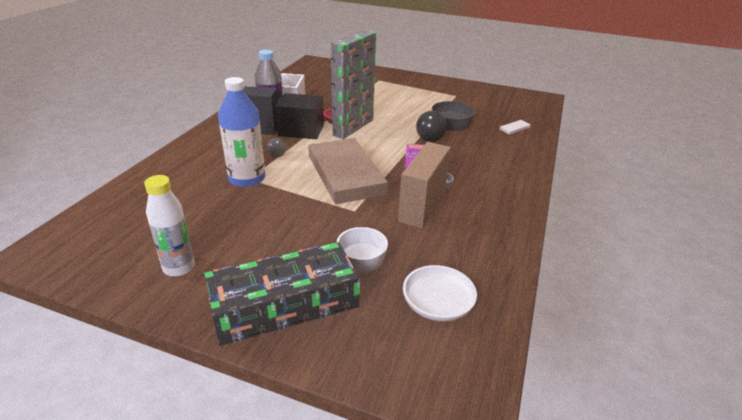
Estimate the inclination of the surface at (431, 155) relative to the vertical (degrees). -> Around 90 deg.
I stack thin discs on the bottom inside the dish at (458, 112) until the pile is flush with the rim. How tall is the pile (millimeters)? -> Around 24 mm.
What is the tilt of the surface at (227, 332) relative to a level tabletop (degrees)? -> Around 90 deg.
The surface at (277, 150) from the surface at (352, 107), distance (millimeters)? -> Around 195 mm.
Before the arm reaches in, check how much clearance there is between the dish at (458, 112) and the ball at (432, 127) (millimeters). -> Around 29 mm.
